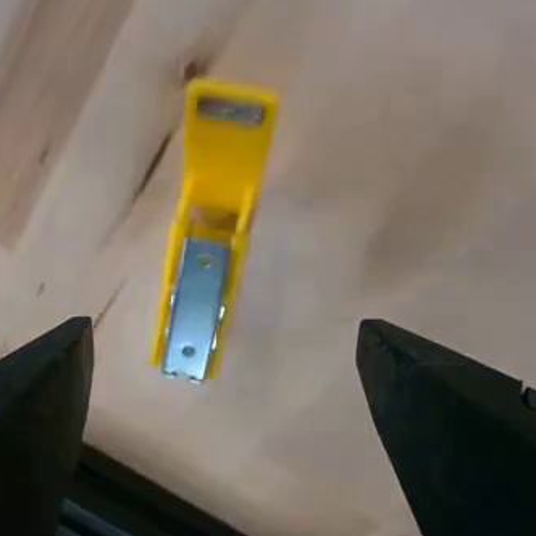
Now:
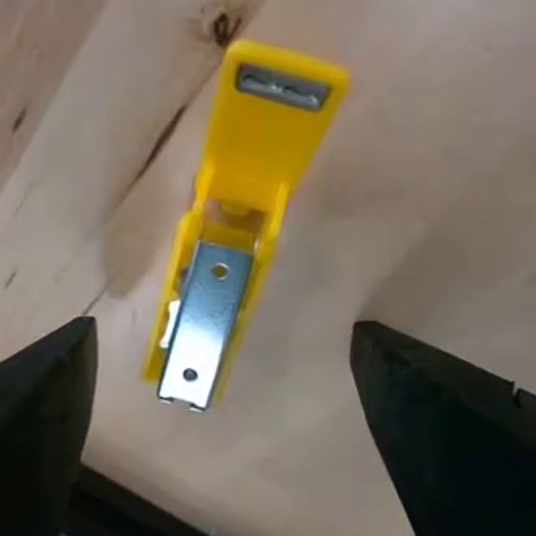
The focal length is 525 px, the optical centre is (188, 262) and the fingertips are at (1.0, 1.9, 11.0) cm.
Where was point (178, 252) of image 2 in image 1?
[171, 250]
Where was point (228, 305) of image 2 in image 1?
[214, 289]
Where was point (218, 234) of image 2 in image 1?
[202, 234]
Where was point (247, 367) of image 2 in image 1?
[243, 346]
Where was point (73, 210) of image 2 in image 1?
[88, 224]
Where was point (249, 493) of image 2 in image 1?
[255, 468]
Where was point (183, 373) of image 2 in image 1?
[182, 351]
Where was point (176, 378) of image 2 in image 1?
[177, 355]
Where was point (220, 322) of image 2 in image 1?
[209, 303]
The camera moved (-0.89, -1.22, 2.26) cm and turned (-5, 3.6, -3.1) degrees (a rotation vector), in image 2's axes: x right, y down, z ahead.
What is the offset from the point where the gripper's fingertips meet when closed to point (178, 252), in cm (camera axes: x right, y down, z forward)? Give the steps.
In image 1: (171, 250)
Lens distortion: small
With the camera's turn undone = (171, 250) rotated by (5, -3.6, 3.1) degrees = (140, 202)
Shift in y = 202 − 252 = -50 px
Pixels from centre = 202 − 262 = -60 px
Depth = (focal length × move down − pixels from centre × move ahead) / shift = (525 × (-1.22) − (-60) × 2.26) / (-50) = (-640.5 − (-135.6)) / (-50) = -504.9 / (-50) = 10.1 cm
Right of the camera = (x − centre x) × depth / focal length = (178 − 188) × 10.1 / 525 = -0.2 cm
Down from the camera = (y − centre y) × depth / focal length = (252 − 262) × 10.1 / 525 = -0.2 cm
Offset = (right, down, depth) − fingertips = (-0.2, -0.2, 10.1) − (1.0, 1.9, 11.0) = (-1.2, -2.1, -0.9) cm
Between the fingers? no
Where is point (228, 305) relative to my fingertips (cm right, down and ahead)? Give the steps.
In image 1: (214, 289)
Lens distortion: small
With the camera's turn undone = (214, 289) rotated by (5, -3.6, 3.1) degrees = (181, 244)
Shift in y = 244 − 305 = -61 px
Pixels from centre = 244 − 262 = -18 px
Depth = (focal length × move down − pixels from centre × move ahead) / shift = (525 × (-1.22) − (-18) × 2.26) / (-61) = (-640.5 − (-40.68)) / (-61) = -599.82 / (-61) = 9.8 cm
Right of the camera = (x − centre x) × depth / focal length = (228 − 188) × 9.8 / 525 = 0.7 cm
Down from the camera = (y − centre y) × depth / focal length = (305 − 262) × 9.8 / 525 = 0.8 cm
Offset = (right, down, depth) − fingertips = (0.7, 0.8, 9.8) − (1.0, 1.9, 11.0) = (-0.3, -1.1, -1.2) cm
Between the fingers? maybe
